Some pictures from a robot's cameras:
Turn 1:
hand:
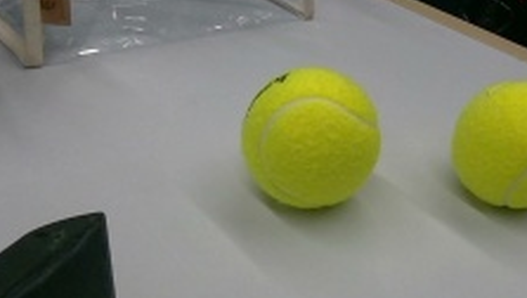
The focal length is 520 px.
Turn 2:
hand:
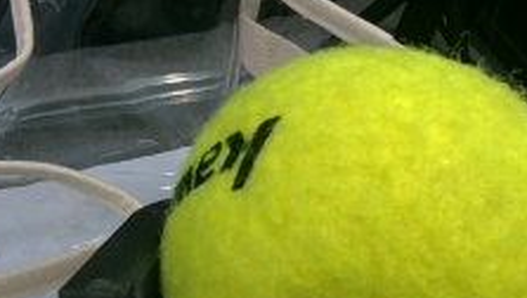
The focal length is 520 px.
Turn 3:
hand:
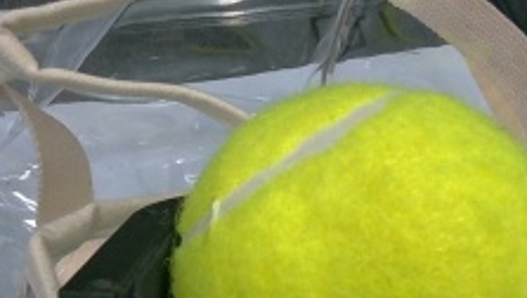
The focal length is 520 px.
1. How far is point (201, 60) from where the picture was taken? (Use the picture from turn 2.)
~29.3 cm
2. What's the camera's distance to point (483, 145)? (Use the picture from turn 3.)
~7.3 cm
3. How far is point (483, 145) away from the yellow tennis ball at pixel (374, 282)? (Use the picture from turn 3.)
~2.7 cm
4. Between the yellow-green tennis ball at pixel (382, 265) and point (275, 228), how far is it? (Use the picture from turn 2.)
~1.3 cm
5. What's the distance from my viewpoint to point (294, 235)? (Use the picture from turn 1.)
~24.1 cm
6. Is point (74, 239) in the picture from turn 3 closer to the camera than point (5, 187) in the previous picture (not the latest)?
yes
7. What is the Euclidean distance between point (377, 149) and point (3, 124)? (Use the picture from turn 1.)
~20.6 cm
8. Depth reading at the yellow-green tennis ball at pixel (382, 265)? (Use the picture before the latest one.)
~5.5 cm
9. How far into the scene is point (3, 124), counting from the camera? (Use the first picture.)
~30.1 cm
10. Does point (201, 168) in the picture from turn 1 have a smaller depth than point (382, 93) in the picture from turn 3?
no
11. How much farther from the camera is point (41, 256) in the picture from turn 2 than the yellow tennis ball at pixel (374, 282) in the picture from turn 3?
28.7 cm
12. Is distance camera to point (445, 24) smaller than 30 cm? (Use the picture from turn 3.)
yes
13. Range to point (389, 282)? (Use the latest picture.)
~6.4 cm
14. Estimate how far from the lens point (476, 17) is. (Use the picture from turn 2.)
~139.1 cm
